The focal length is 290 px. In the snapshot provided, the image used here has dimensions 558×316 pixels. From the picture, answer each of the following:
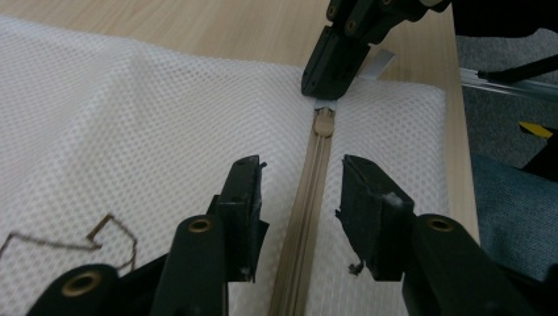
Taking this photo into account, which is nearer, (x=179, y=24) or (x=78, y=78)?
(x=78, y=78)

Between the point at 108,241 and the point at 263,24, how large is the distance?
18.6 cm

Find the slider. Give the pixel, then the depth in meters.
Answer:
[323, 121], 0.168 meters

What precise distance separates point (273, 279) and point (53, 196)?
4.48 inches

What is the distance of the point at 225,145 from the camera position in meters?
0.16

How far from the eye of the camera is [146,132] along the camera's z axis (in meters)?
0.16

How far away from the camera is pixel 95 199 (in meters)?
0.14

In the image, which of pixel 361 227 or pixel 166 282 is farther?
pixel 361 227

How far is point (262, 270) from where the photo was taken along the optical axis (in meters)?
0.13

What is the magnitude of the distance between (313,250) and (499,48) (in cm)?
142.3

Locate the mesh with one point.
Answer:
[133, 119]

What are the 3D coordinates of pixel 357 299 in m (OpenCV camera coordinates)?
(0.033, 0.059, 0.120)

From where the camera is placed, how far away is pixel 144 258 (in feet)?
0.42

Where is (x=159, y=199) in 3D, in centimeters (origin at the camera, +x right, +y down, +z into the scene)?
(-6.0, 2.1, 14.3)

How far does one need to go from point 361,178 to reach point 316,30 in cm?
17.7

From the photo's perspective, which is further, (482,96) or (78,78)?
(482,96)

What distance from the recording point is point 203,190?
0.478ft

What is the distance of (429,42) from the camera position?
0.22m

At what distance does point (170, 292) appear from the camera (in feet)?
0.17
